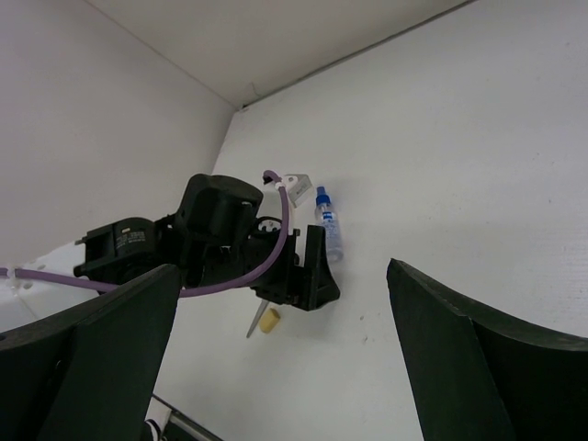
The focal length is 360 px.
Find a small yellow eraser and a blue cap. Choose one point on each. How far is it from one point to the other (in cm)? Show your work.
Small yellow eraser: pixel (270, 319), depth ≈ 54.6 cm
Blue cap: pixel (323, 197), depth ≈ 55.9 cm
Difference in the image plane ≈ 20.0 cm
Depth difference = 55.9 - 54.6 = 1.3 cm
Distance = √(difference in the image plane² + depth difference²) = √(20.0² + 1.3²) = 20.0 cm
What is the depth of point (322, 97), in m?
0.717
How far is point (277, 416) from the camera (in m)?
0.478
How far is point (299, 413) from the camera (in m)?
0.456
